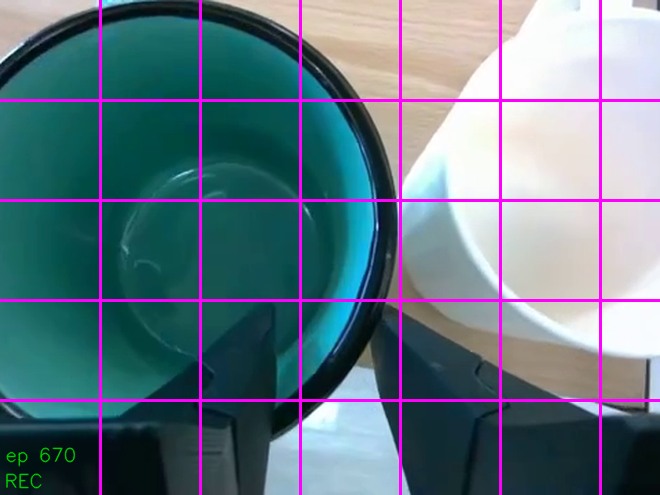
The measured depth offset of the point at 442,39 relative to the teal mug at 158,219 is 0.061 metres.
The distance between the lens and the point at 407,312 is 0.196 metres.
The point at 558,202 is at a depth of 0.192 metres.
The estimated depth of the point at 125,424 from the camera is 0.033 metres.
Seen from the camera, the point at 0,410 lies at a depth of 0.088 metres.
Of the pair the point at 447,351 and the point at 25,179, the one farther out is the point at 25,179.
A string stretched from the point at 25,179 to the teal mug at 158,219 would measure 0.047 metres.
